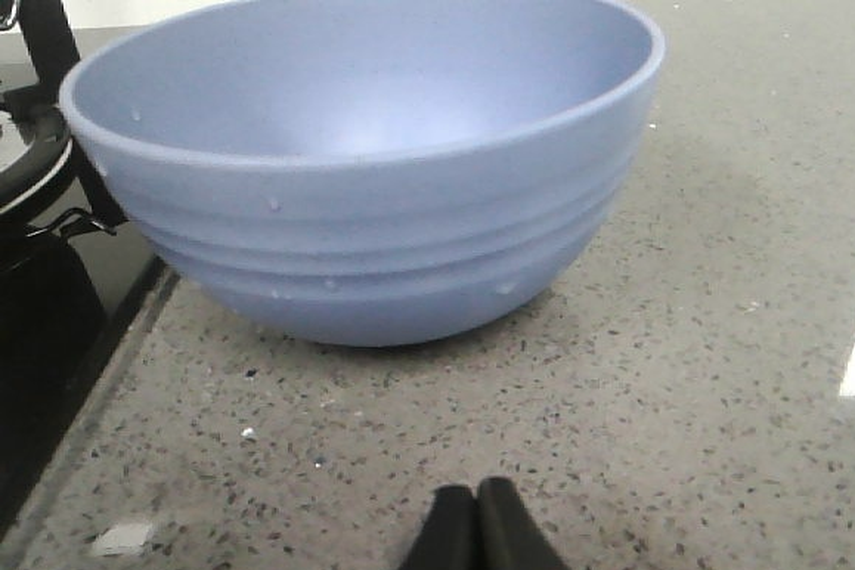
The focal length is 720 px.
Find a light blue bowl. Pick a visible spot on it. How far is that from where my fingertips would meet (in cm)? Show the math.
Where the fingertips would meet: pixel (482, 535), depth ≈ 11.7 cm
Light blue bowl: pixel (371, 164), depth ≈ 12.9 cm
Ahead = object depth − fingertip depth = 12.9 − 11.7 = 1.2 cm
Right of the fingertips ≈ -2.0 cm
Down from the fingertips ≈ -6.3 cm
Total distance = √(ahead² + right² + down²) = √(1.2² + (-2.0)² + (-6.3)²) = 6.7 cm
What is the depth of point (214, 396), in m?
0.19
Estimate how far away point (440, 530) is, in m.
0.10
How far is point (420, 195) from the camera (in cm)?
13.5
